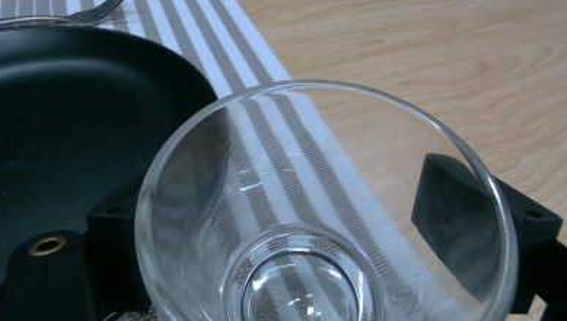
* **the fork seen at x=94, y=15 camera range:** 26.2 centimeters
* **depth separation the spot at x=95, y=177 to the spot at x=98, y=35:** 4.1 centimeters
* **the spot at x=37, y=151 camera depth:** 17.2 centimeters
* **the fork seen at x=94, y=15 ↔ the spot at x=538, y=280 distance:** 32.5 centimeters
